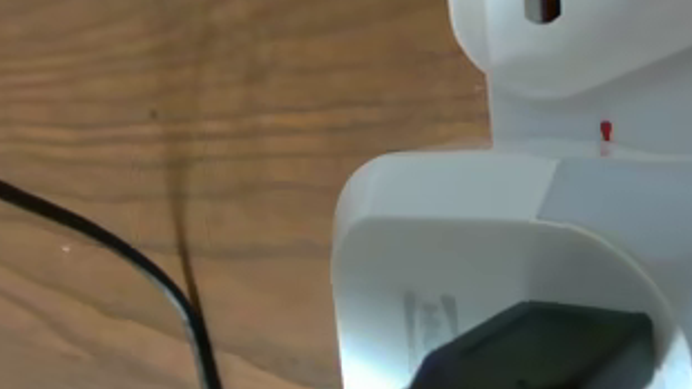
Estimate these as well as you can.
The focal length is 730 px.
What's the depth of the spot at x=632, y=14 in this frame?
101 millimetres

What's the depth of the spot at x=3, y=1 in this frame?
277 millimetres

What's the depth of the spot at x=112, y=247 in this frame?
246 millimetres

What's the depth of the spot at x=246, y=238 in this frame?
212 millimetres

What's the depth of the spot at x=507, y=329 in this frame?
74 millimetres

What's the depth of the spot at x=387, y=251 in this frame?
99 millimetres

